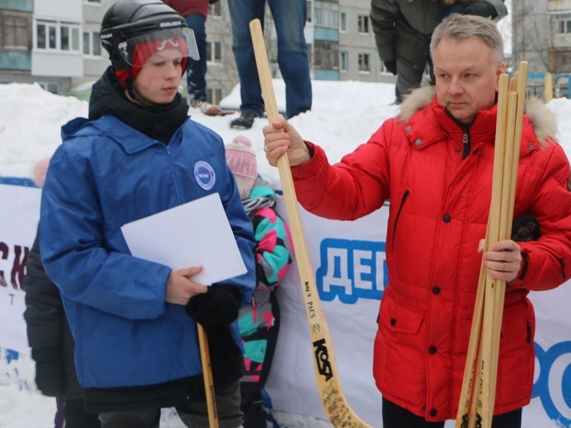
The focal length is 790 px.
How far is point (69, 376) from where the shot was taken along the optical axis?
3.54m

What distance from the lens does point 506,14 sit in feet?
19.6

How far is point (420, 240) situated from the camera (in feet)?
7.99

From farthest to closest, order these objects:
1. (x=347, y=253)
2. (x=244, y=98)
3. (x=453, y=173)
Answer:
(x=244, y=98) → (x=347, y=253) → (x=453, y=173)

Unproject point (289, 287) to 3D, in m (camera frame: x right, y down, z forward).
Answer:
(0.02, 0.40, 4.38)

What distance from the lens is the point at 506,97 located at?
2126 millimetres

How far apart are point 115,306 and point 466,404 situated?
1.13 metres

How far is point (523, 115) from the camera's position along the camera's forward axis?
2185 mm

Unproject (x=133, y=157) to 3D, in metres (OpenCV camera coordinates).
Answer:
(-0.50, -0.19, 2.61)

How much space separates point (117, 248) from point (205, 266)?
299 millimetres

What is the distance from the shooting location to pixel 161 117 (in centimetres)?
267

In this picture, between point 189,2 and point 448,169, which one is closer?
point 448,169

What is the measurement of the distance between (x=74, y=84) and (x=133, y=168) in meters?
38.2

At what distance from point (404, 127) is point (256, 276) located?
4.92 feet

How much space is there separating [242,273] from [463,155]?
800 millimetres

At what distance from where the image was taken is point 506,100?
6.98 feet

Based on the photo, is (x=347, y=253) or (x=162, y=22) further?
(x=347, y=253)

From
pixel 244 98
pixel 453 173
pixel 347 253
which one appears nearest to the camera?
pixel 453 173

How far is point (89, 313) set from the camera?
2616 mm

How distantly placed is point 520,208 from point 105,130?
1.35 meters

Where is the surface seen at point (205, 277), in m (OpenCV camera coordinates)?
(-0.26, 0.21, 2.60)

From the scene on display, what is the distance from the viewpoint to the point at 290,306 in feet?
14.4

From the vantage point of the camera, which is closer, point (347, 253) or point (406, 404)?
point (406, 404)
